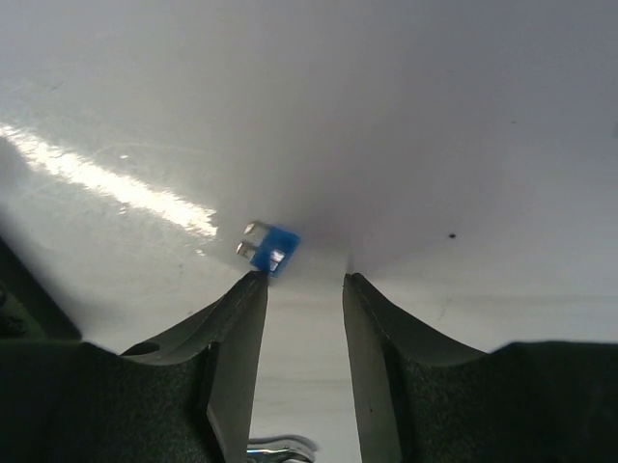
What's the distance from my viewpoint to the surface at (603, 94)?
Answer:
12.1 cm.
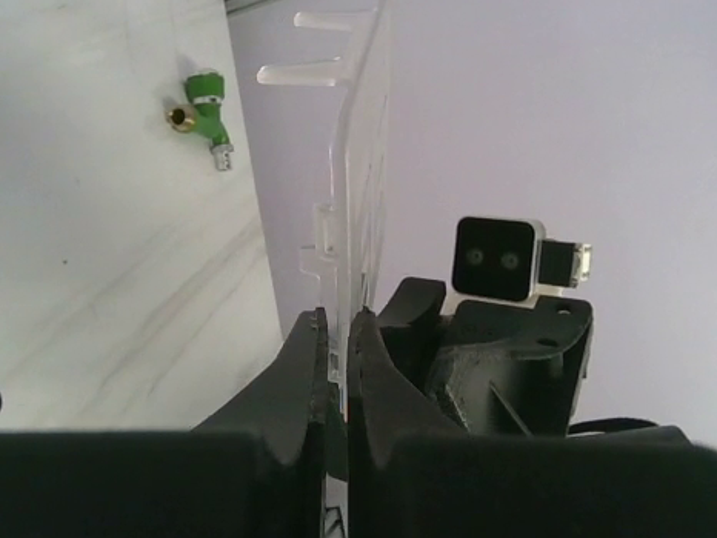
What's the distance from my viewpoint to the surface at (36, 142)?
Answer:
37.6 cm.
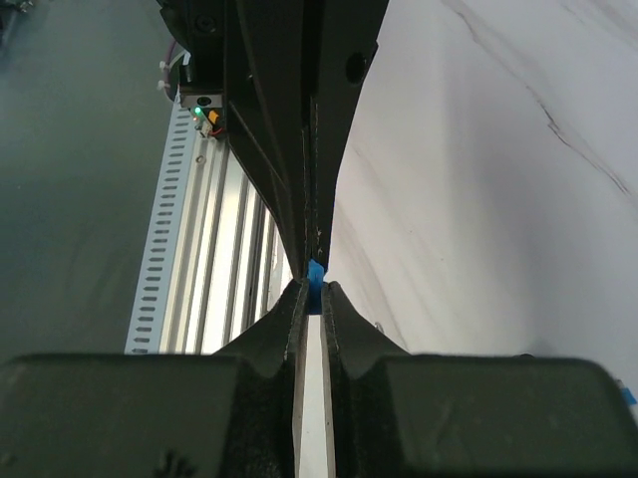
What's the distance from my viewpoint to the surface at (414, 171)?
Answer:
39.7 cm.
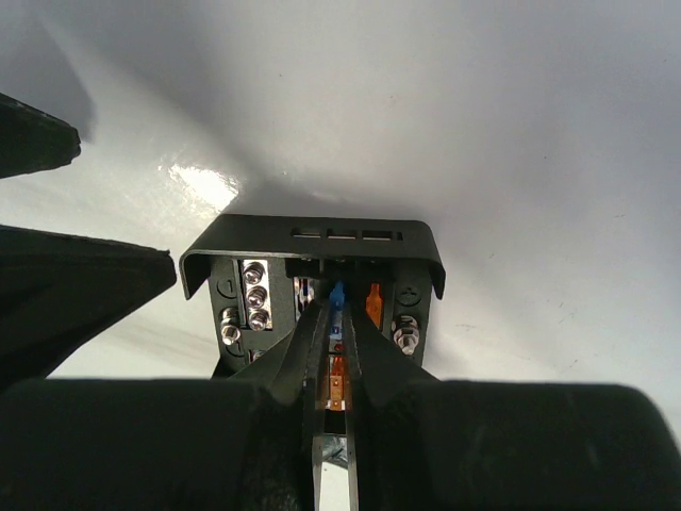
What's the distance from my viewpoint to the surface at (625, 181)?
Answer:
14.5 cm.
